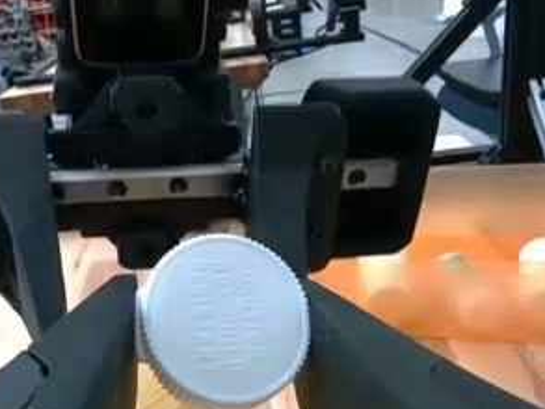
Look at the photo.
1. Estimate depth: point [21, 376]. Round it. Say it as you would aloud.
Seven centimetres
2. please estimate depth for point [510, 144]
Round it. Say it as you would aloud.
Seventy-one centimetres
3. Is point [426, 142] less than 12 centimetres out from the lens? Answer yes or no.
No
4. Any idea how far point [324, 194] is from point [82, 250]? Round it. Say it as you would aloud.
Fifty-one centimetres
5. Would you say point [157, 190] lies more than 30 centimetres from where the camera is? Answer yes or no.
No
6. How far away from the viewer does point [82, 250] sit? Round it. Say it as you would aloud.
Sixty-four centimetres
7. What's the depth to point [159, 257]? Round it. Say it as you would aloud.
Twenty-one centimetres
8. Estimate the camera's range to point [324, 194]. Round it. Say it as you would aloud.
Nineteen centimetres
